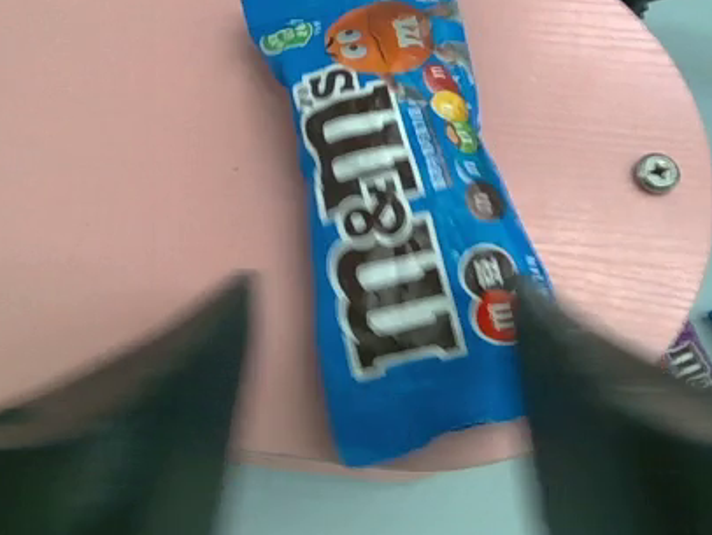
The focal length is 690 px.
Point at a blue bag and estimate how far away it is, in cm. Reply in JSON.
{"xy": [421, 249], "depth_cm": 17.4}
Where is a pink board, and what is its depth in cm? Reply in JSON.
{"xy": [58, 139], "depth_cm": 20.3}
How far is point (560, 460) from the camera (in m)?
0.11
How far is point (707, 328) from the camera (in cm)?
54.9
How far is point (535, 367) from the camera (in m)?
0.13
